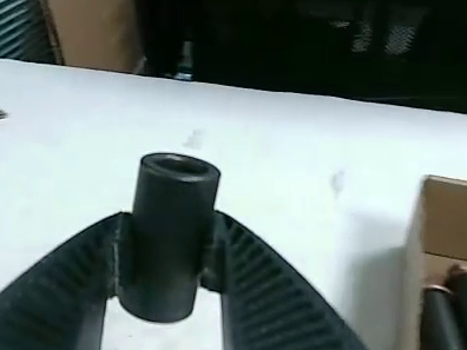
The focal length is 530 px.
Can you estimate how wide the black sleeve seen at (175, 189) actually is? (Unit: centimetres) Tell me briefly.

Measured across, the black sleeve seen at (175, 189) comes to 2.3 cm.

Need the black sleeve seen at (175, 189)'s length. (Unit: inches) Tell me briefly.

The object referred to as the black sleeve seen at (175, 189) is roughly 1.6 in long.

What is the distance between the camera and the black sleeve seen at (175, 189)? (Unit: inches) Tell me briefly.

The range from the camera to the black sleeve seen at (175, 189) is 4.8 in.

